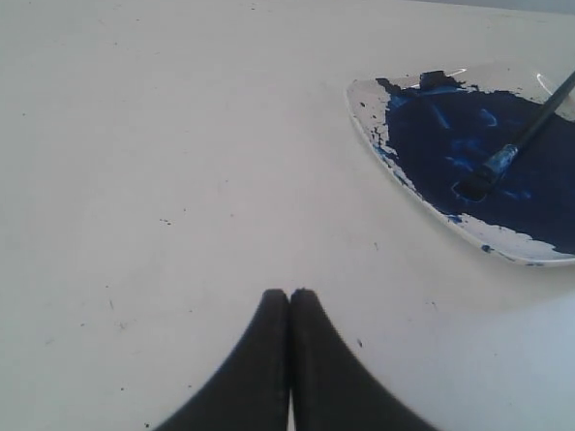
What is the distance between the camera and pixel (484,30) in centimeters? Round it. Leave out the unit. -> 61
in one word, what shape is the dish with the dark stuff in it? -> oval
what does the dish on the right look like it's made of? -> white plastic or ceramic
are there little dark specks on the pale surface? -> yes, a bunch of them
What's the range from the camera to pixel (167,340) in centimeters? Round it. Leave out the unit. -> 26
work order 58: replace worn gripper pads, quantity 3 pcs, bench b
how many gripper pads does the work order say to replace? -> it says to replace 3 pcs.
